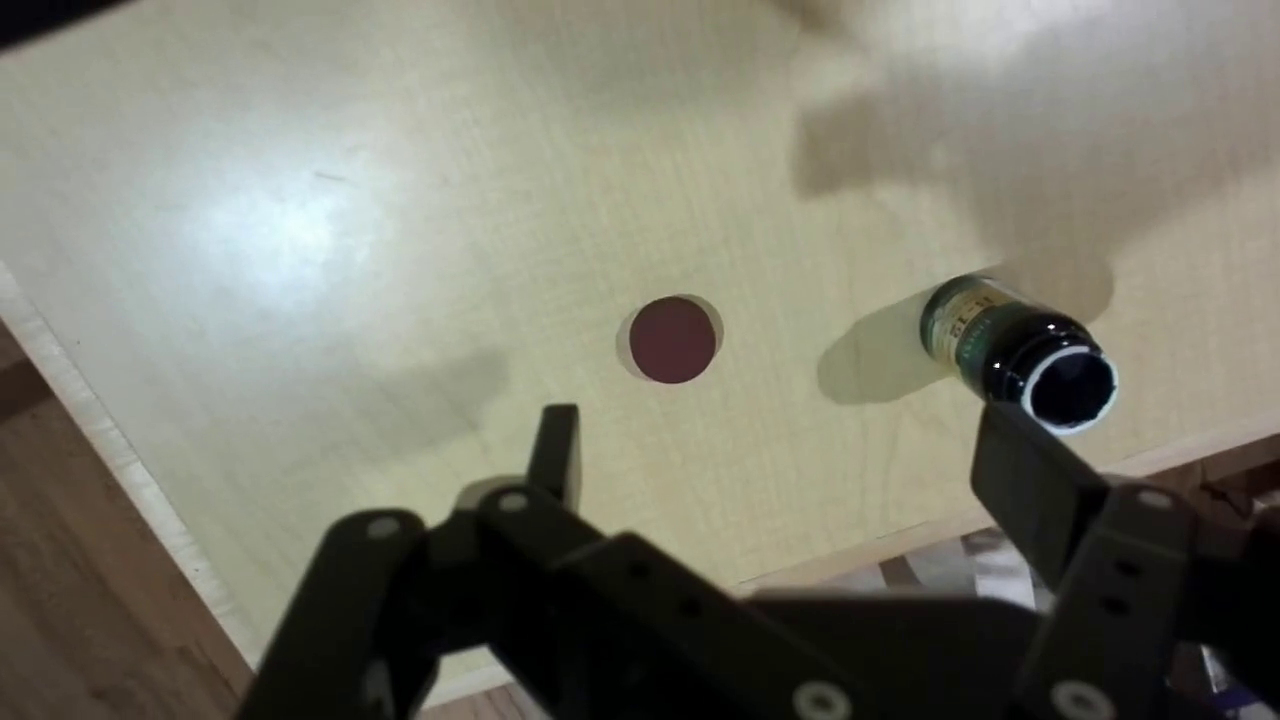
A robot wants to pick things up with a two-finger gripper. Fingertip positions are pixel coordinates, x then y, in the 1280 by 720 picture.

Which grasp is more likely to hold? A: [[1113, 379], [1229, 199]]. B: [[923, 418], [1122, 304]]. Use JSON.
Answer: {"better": "B", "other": "misses"}

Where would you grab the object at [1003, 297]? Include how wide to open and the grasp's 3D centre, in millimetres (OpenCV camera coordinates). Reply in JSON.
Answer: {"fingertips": [[972, 417], [1077, 289]], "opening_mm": 65, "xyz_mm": [155, -3, 301]}

